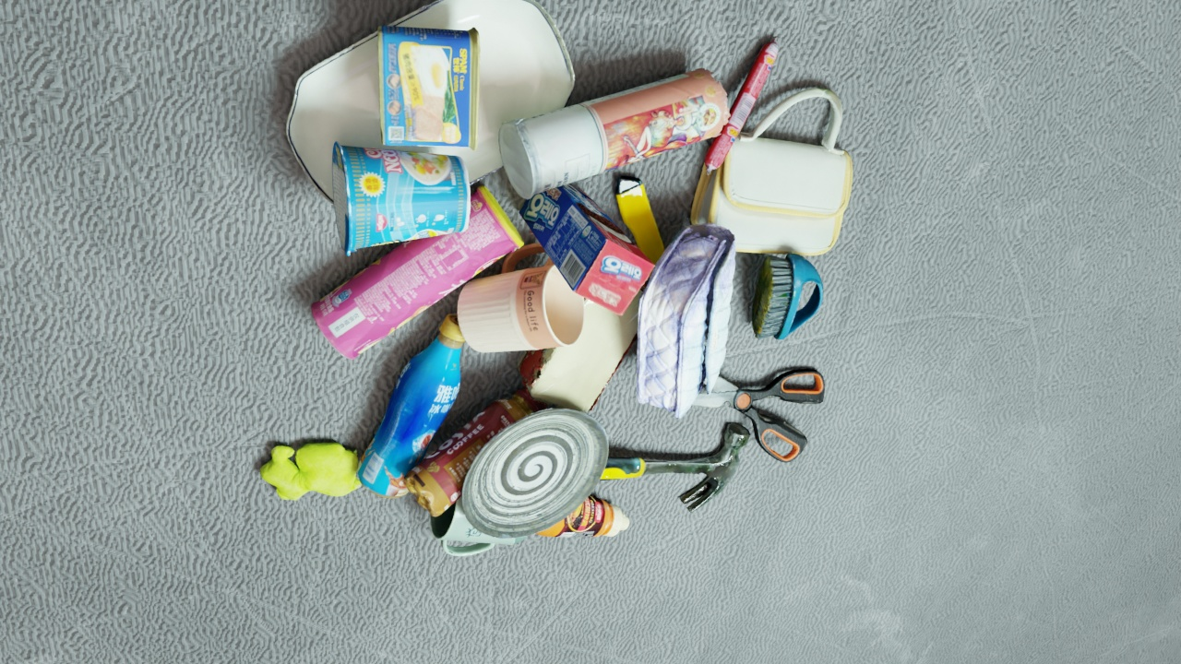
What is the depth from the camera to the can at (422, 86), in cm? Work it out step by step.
Opposite edges: (428, 28), (428, 146)
Actual span parallel to the image plane ≈ 10.2 cm
Span in pixels = 146 - 28 = 118 px
Focal length ≈ 850 px
Distance = focal length * actual span / span in pixels = 850 * 10.2 / 118 = 73.5 cm
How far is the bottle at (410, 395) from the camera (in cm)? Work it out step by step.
Opposite edges: (459, 326), (375, 493)
Actual span parallel to the image plane ≈ 20.3 cm
Span in pixels = sqrt((459 - 375)^2 + (493 - 326)^2) = 187 px
Distance = focal length * actual span / span in pixels = 850 * 20.3 / 187 = 92.3 cm
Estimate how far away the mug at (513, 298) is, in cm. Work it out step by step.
Opposite edges: (457, 302), (585, 301)
Actual span parallel to the image plane ≈ 13.1 cm
Span in pixels = sqrt((585 - 457)^2 + (302 - 301)^2) = 128 px
Distance = focal length * actual span / span in pixels = 850 * 13.1 / 128 = 87.0 cm
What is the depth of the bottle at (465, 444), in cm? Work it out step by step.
Opposite edges: (527, 392), (417, 502)
Actual span parallel to the image plane ≈ 17.3 cm
Span in pixels = sqrt((527 - 417)^2 + (502 - 392)^2) = 156 px
Distance = focal length * actual span / span in pixels = 850 * 17.3 / 156 = 94.3 cm
